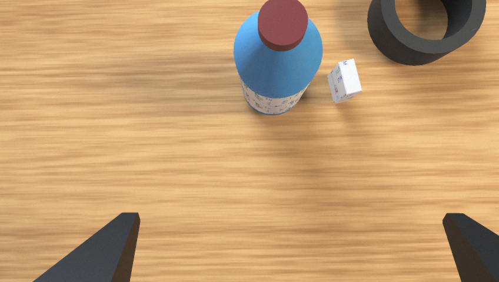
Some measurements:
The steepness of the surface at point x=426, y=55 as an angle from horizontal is 88°.
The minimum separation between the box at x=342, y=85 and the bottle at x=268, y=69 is 1 inch.
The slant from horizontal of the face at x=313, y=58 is 62°.
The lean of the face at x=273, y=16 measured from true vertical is 90°.
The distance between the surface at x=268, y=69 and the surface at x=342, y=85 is 5 inches.
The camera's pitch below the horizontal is 87°.
